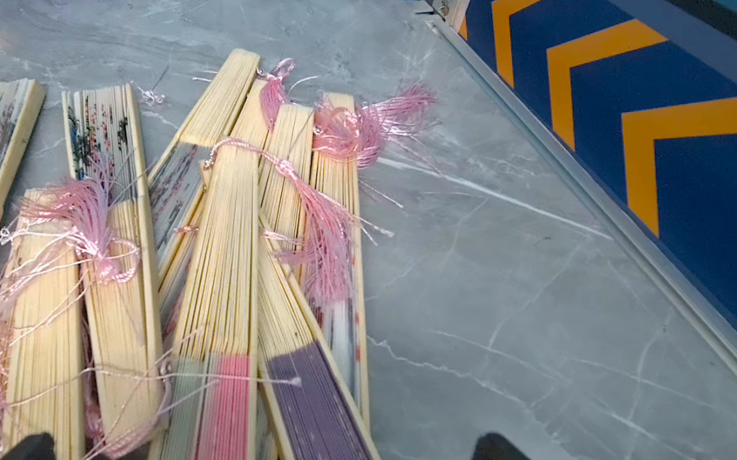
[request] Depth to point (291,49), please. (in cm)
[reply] 32.3
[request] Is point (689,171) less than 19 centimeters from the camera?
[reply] no
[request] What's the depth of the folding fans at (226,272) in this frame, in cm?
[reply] 16.1
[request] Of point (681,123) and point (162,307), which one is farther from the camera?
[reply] point (681,123)
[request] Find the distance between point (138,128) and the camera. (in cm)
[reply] 21.8
